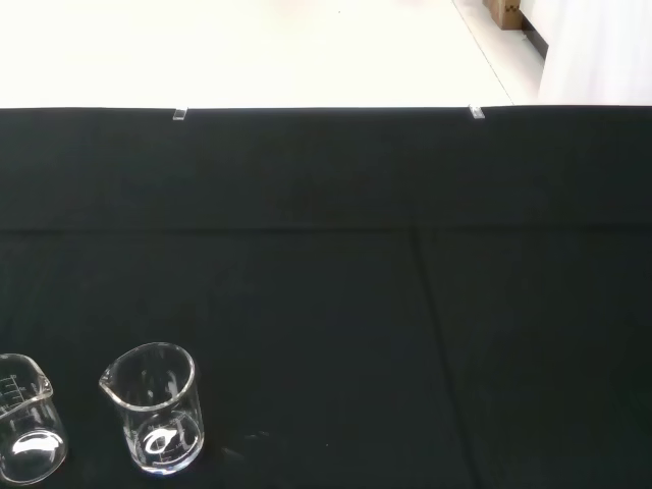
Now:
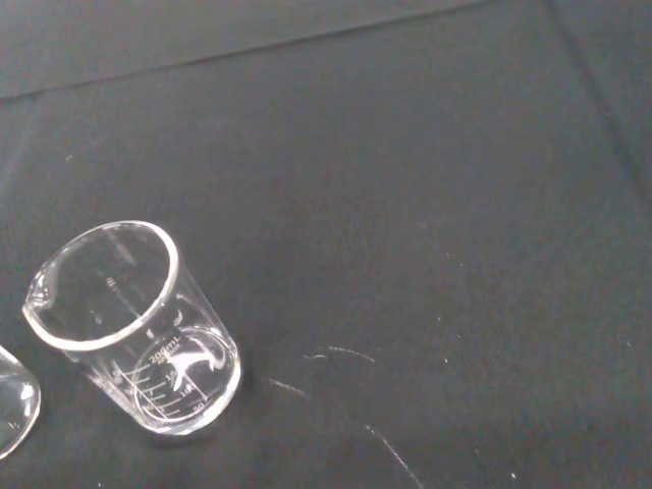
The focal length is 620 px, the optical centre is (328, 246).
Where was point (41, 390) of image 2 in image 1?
[68, 443]
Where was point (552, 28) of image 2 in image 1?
[410, 252]
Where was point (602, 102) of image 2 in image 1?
[431, 305]
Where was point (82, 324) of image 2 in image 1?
[123, 398]
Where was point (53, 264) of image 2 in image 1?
[117, 361]
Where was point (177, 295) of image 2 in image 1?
[190, 387]
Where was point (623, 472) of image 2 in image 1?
out of view
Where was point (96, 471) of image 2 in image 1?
out of view
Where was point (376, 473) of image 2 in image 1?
out of view
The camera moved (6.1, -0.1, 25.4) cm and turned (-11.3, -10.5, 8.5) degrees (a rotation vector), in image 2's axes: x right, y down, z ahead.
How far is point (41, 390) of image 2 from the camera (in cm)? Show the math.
In image 1: (68, 443)
Lens distortion: small
With the camera's turn undone = (68, 443) rotated by (11.3, 10.5, -8.5) degrees = (221, 333)
Disparity in x = 221 − 41 = 180 px
Pixels from centre = 221 − 328 = -107 px
Depth = (focal length × move right − pixels from centre × move ahead) ÷ disparity = (620 × 6.1 − (-107) × 25.4) ÷ 180 = (3782 − (-2717.8)) ÷ 180 = 6499.8 ÷ 180 = 36.1 cm
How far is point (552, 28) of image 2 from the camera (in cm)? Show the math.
In image 1: (410, 252)
Lens distortion: small
With the camera's turn undone = (410, 252) rotated by (11.3, 10.5, -8.5) degrees = (523, 104)
Disparity in y = 104 − 28 = 76 px
Pixels from centre = 104 − 246 = -142 px
Depth = (focal length × move down − pixels from centre × move ahead) ÷ disparity = (620 × (-0.1) − (-142) × 25.4) ÷ 76 = (-62 − (-3606.8)) ÷ 76 = 3544.8 ÷ 76 = 46.6 cm
